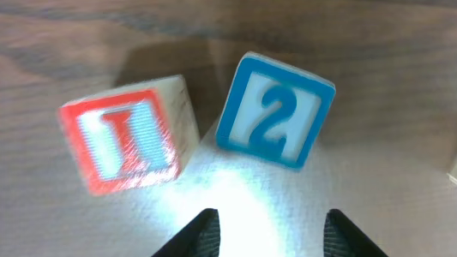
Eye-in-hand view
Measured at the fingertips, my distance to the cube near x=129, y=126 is 0.054 metres.
